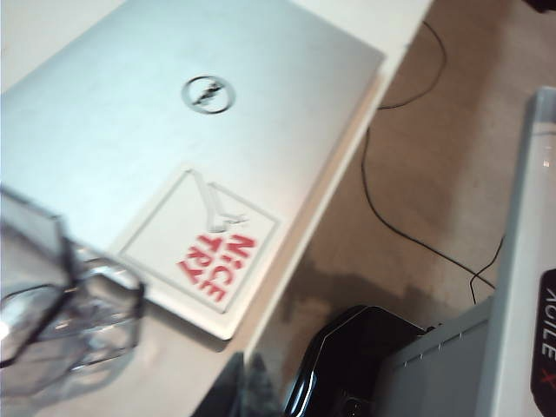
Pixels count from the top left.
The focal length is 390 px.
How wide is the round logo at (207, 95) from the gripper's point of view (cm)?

I'd estimate 4.2 centimetres.

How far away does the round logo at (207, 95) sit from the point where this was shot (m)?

Roughly 0.324 metres.

